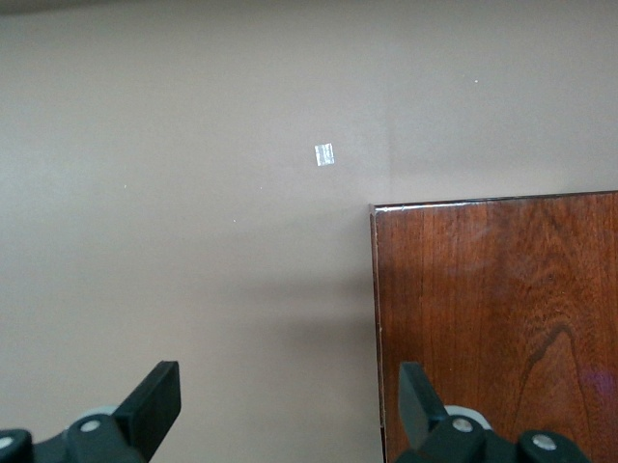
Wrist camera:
Locate the box and estimate the distance from the camera (cm). 497,318, 33 cm
How far back from the lens is point 223,304? In cm, please. Roughly is fine. 57 cm
What distance separates point 21,73 from the camera? In cm, please. Roughly is fine. 58 cm
